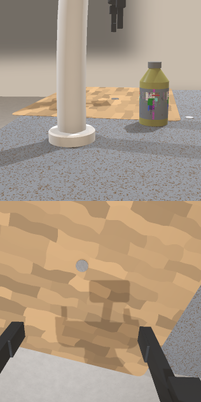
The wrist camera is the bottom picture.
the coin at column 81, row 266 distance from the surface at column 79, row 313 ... 4.4 inches
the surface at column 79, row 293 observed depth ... 15.6 inches
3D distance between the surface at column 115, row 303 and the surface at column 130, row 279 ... 2.5 inches
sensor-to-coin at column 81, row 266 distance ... 14.4 inches
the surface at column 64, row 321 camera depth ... 16.8 inches
